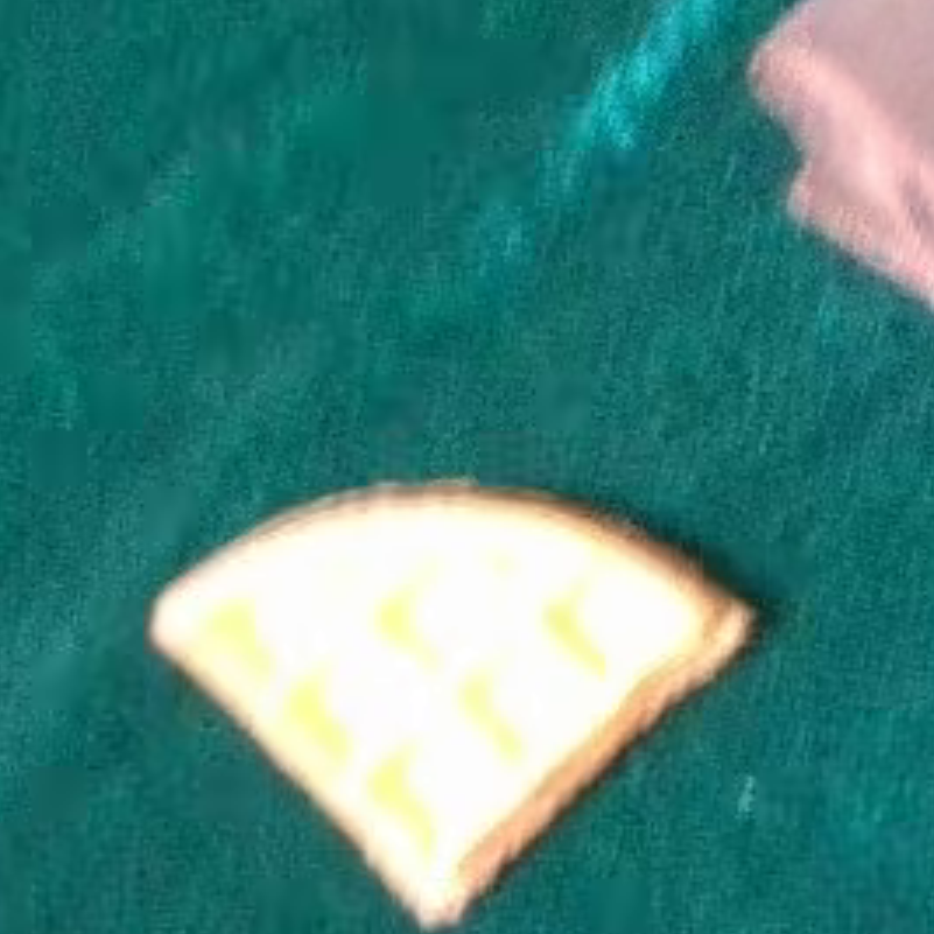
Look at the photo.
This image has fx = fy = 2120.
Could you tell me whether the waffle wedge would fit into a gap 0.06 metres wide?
No.

